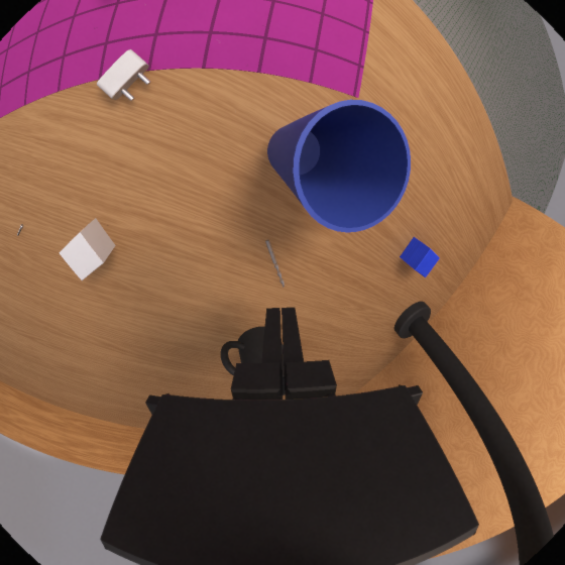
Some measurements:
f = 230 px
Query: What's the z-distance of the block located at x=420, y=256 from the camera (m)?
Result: Approximately 0.288 m
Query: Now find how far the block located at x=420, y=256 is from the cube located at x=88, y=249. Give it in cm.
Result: Approximately 39.4 cm
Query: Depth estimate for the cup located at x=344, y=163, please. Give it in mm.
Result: Approximately 172 mm
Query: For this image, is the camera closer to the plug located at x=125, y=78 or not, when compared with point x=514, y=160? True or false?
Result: True
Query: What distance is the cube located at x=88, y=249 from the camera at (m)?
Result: Approximately 0.155 m
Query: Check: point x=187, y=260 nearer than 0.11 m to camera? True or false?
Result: False
